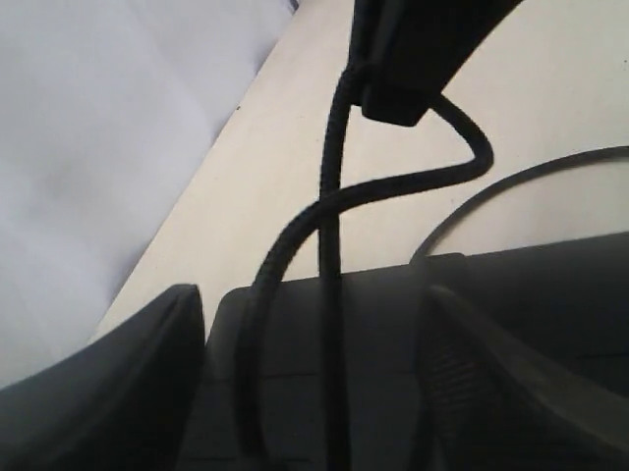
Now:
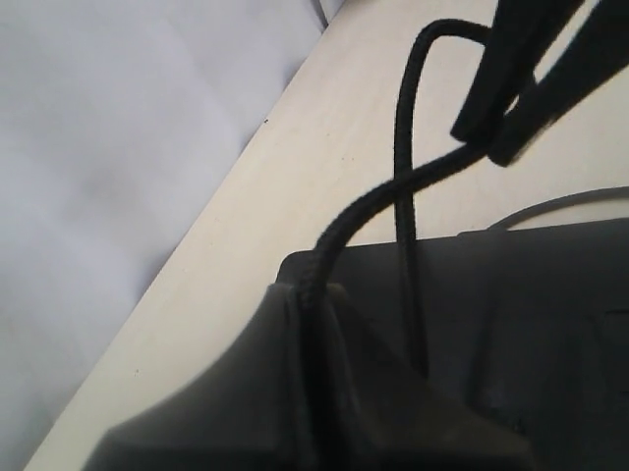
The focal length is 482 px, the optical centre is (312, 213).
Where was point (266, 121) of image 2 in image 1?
[239, 108]
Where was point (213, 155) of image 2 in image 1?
[184, 146]
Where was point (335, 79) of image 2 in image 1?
[307, 61]
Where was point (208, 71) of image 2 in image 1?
[173, 58]
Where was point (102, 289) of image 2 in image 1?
[72, 294]
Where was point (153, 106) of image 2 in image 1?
[114, 97]
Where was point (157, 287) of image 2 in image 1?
[131, 288]
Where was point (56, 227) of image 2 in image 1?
[15, 231]
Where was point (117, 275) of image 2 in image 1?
[87, 278]
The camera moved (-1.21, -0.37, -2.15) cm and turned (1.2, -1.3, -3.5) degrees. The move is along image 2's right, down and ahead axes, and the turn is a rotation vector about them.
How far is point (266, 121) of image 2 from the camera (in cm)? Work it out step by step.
In image 1: (239, 108)
Lens distortion: small
Corrected for the turn = (239, 108) rotated by (-1.2, 1.3, 3.5) degrees = (257, 115)
Disparity in x = 257 − 266 = -9 px, too small to triangulate
Estimated depth ≈ 69.3 cm
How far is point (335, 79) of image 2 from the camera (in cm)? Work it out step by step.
In image 1: (307, 61)
Lens distortion: small
Corrected for the turn = (307, 61) rotated by (-1.2, 1.3, 3.5) degrees = (327, 72)
Disparity in x = 327 − 335 = -8 px, too small to triangulate
Estimated depth ≈ 68.6 cm
